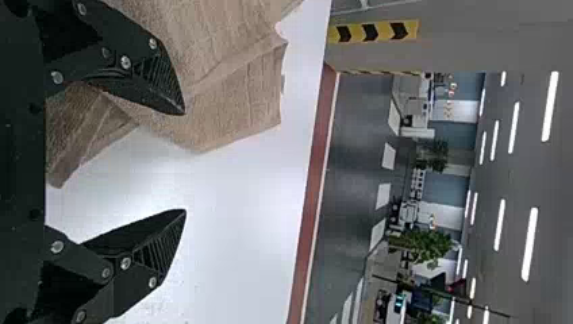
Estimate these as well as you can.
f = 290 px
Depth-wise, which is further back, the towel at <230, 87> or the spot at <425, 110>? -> the spot at <425, 110>
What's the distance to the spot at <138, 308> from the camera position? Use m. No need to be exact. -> 0.27 m
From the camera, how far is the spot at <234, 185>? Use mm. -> 360 mm
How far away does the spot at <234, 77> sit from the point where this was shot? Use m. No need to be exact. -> 0.32 m
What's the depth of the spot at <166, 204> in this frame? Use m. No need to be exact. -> 0.28 m
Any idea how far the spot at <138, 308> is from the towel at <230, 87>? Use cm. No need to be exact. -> 24 cm
